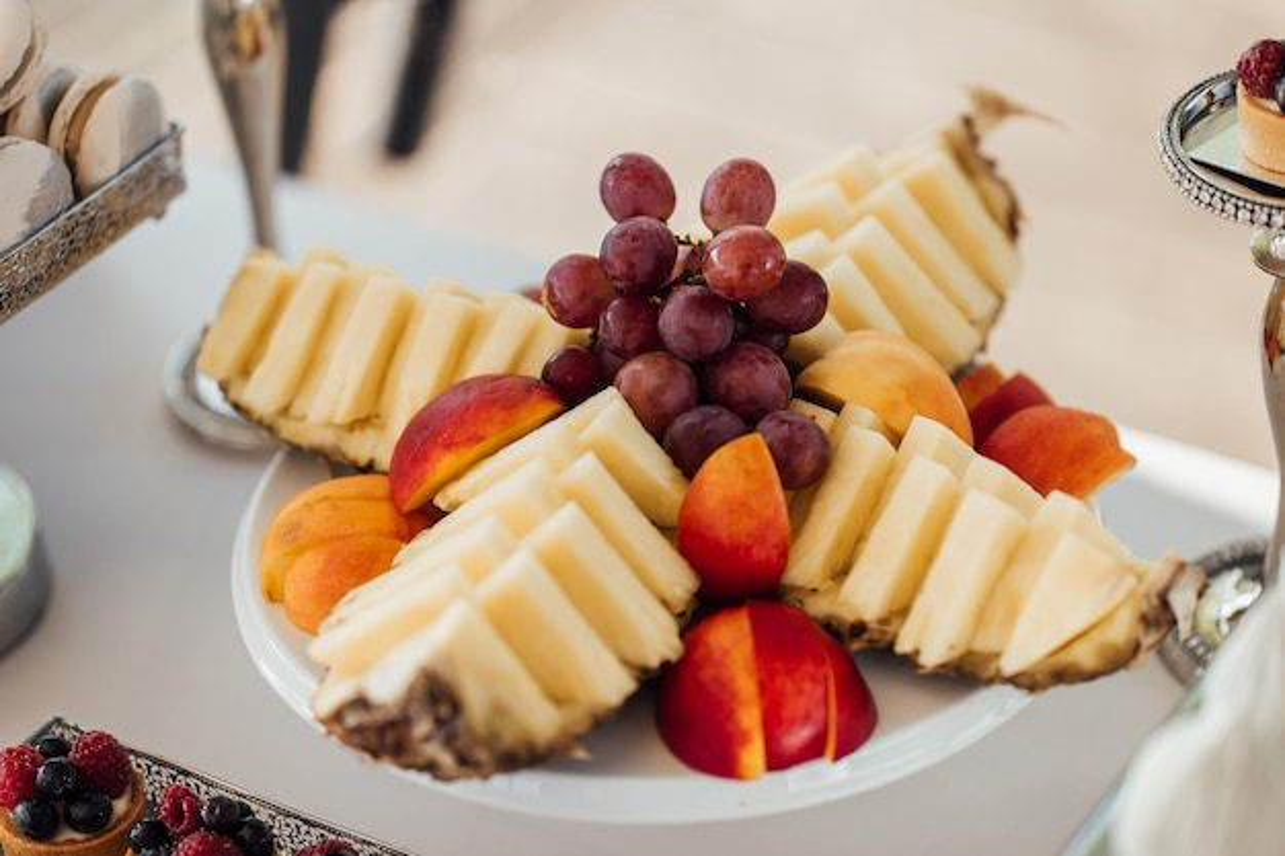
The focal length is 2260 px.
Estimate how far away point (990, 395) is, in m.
0.865
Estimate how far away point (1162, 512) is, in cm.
97.2
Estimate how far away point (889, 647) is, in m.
0.745
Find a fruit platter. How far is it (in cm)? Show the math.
Location: (682, 495)
Edge pixels: (239, 536), (1125, 462)
Size in pixels = sqrt((1125 - 239)^2 + (536 - 462)^2) = 889 px
Actual size: about 29.6 cm
Distance = focal length * actual size / size in pixels = 2260 * 29.6 / 889 = 75.2 cm
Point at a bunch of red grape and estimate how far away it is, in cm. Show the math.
Location: (692, 317)
Edge pixels: (610, 161), (787, 485)
Size in pixels = sqrt((787 - 610)^2 + (485 - 161)^2) = 369 px
Actual size: about 12.6 cm
Distance = focal length * actual size / size in pixels = 2260 * 12.6 / 369 = 77.2 cm
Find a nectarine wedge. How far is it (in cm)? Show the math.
Location: (464, 432)
Edge pixels: (388, 479), (542, 382)
Size in pixels = sqrt((542 - 388)^2 + (479 - 382)^2) = 182 px
Actual size: about 6.3 cm
Distance = focal length * actual size / size in pixels = 2260 * 6.3 / 182 = 78.2 cm
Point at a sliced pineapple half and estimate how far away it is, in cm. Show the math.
Location: (971, 565)
Edge pixels: (807, 516), (1169, 627)
Size in pixels = sqrt((1169 - 807)^2 + (627 - 516)^2) = 379 px
Actual size: about 12.2 cm
Distance = focal length * actual size / size in pixels = 2260 * 12.2 / 379 = 72.7 cm
